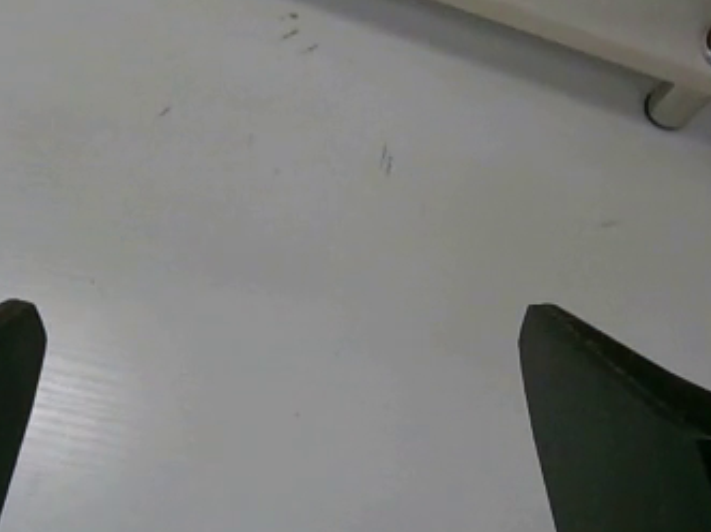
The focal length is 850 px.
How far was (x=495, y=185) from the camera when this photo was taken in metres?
0.442

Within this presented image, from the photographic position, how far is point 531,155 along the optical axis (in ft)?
1.476

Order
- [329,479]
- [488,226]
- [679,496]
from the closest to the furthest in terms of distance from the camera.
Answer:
[679,496] → [329,479] → [488,226]

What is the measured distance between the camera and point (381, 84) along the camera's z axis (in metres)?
0.450

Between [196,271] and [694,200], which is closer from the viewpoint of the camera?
[196,271]

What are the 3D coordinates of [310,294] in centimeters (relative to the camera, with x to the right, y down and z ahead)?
(-2.3, 1.4, 41.5)

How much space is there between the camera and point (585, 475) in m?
0.120

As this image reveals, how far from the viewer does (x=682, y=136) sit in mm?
465

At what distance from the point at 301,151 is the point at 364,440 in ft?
0.487

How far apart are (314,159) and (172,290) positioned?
99 mm

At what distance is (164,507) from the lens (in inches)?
15.02

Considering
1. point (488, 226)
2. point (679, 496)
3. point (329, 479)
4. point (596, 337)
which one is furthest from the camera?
point (488, 226)

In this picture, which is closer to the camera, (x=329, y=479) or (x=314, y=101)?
(x=329, y=479)

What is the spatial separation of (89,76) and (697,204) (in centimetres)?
32.9

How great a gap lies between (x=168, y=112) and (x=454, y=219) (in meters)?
0.158

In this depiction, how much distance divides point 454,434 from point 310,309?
0.295 ft

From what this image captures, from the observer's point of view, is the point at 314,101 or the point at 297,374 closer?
the point at 297,374

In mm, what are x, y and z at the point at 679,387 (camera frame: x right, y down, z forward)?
(40, 15, 106)

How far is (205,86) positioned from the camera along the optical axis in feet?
1.436

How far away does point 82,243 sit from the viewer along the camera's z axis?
40.8cm

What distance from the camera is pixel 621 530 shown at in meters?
0.106

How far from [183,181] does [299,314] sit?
0.295 ft

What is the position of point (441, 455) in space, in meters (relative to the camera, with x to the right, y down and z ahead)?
(0.040, 0.088, 0.403)
